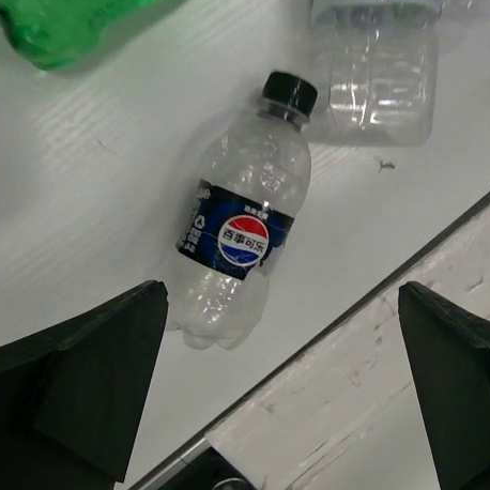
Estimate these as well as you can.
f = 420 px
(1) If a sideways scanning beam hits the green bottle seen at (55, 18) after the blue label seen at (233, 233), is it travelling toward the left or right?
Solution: Left.
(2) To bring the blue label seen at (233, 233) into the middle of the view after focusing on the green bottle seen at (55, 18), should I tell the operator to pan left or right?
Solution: Right.
